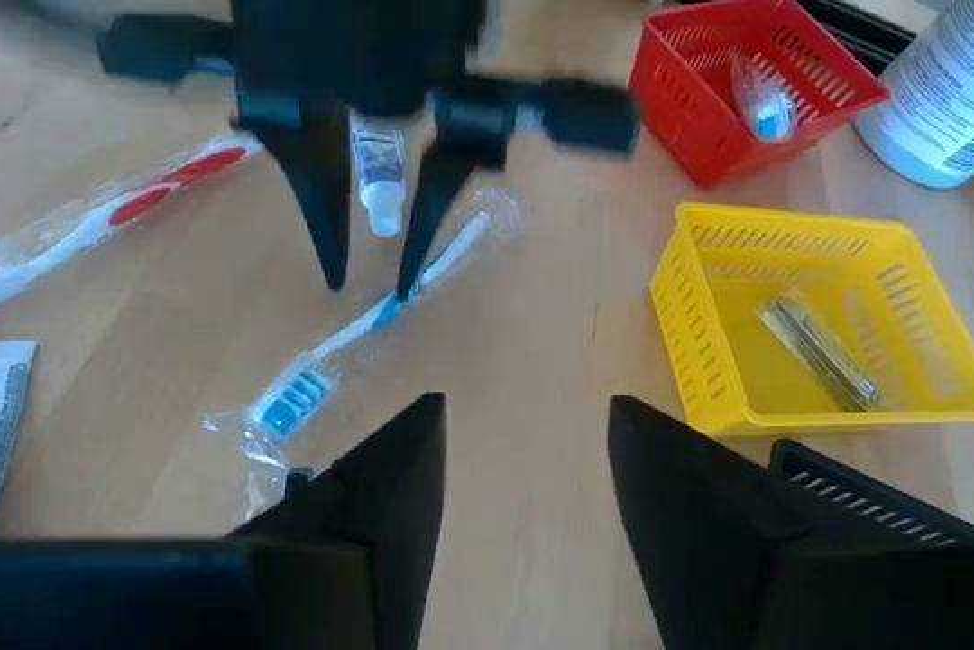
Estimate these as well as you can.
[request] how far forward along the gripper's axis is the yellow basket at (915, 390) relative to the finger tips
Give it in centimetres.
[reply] 18.5 cm
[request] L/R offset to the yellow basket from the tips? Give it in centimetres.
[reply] right: 22.5 cm
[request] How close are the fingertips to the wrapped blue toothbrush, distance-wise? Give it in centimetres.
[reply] 17.3 cm
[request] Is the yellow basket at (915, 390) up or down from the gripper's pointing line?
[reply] down
